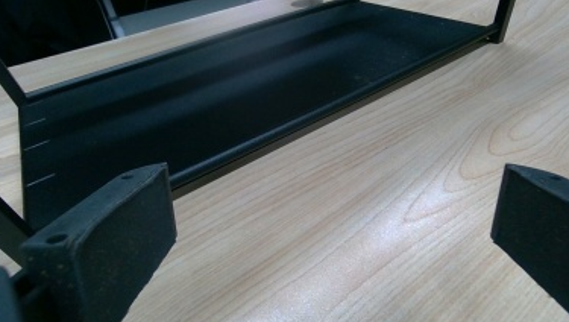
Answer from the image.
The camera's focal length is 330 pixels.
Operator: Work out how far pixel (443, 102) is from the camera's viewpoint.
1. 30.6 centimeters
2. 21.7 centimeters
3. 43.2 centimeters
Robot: 2. 21.7 centimeters
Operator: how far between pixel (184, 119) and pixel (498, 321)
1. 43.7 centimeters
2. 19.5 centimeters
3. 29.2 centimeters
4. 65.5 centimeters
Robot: 2. 19.5 centimeters
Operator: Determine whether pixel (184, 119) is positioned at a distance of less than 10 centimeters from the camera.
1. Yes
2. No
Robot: 2. No
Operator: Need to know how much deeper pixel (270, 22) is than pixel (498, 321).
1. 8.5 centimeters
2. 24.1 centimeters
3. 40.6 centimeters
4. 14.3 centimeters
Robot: 2. 24.1 centimeters
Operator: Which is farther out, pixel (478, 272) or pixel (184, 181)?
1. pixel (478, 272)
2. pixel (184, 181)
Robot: 2. pixel (184, 181)
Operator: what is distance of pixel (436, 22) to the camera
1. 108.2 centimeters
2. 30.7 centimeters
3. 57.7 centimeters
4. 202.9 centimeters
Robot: 2. 30.7 centimeters
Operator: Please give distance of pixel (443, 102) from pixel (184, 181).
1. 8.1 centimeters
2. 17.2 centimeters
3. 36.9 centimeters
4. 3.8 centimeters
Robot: 2. 17.2 centimeters
